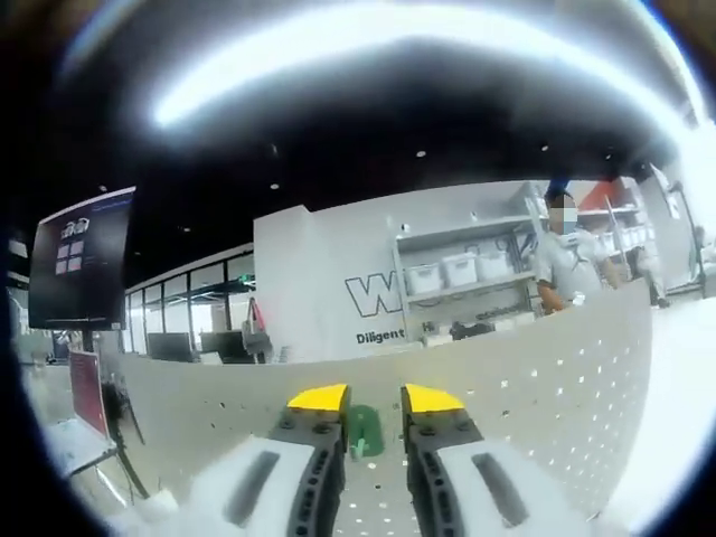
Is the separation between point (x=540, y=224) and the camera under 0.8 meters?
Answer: No
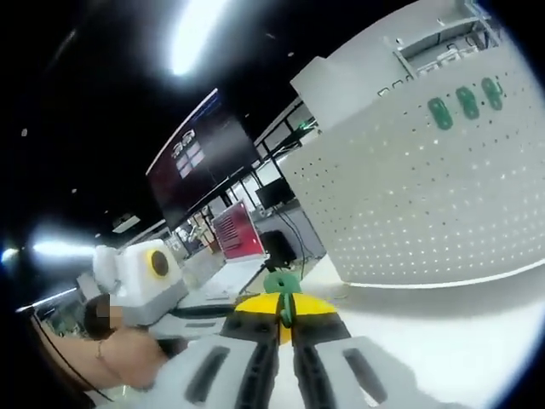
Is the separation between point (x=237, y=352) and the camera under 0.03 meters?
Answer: No
